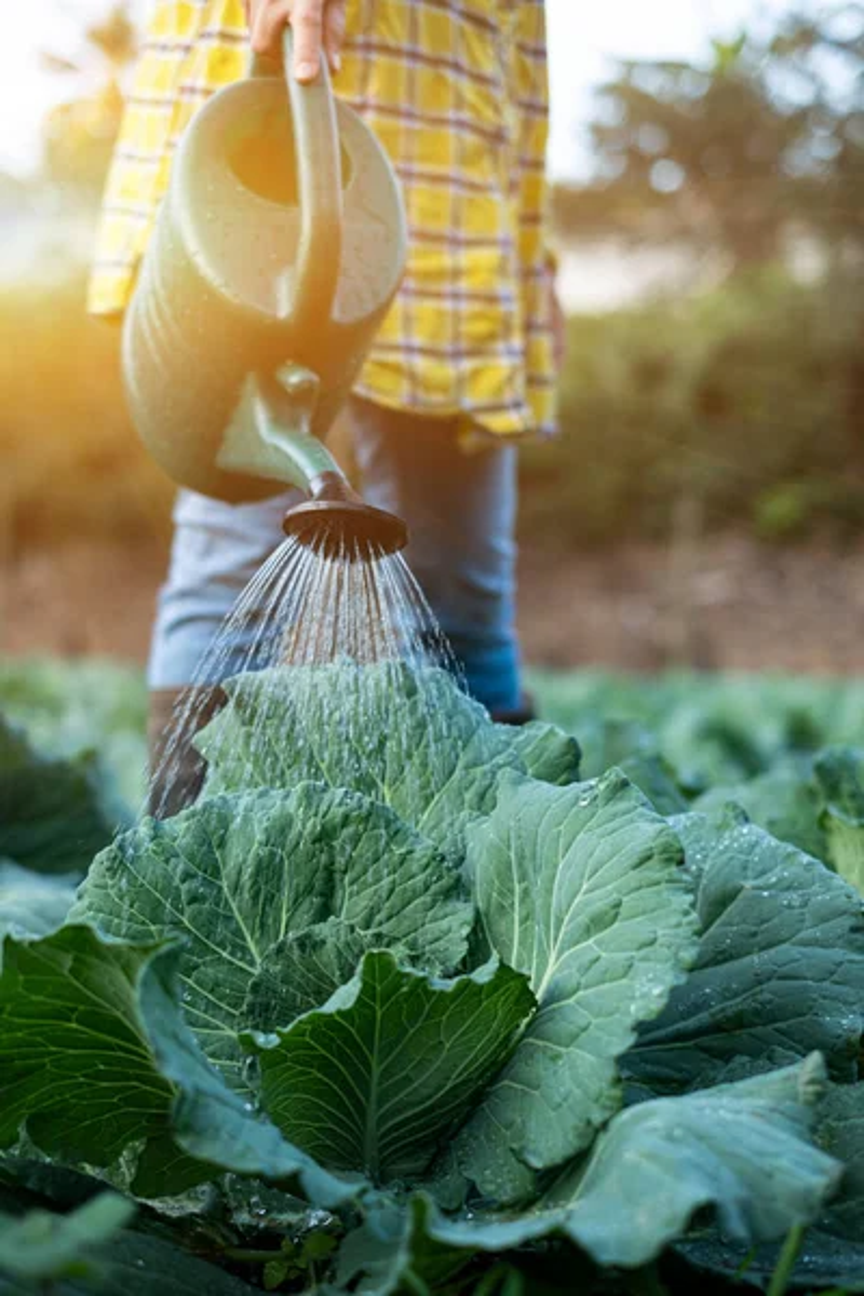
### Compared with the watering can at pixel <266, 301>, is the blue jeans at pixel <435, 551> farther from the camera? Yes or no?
Yes

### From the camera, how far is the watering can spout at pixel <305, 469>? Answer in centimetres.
153.4 cm

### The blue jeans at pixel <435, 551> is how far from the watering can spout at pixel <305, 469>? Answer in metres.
0.574 m

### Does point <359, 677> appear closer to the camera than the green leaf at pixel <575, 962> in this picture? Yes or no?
No

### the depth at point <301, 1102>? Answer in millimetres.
1313 mm

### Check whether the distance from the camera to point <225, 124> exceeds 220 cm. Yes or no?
No

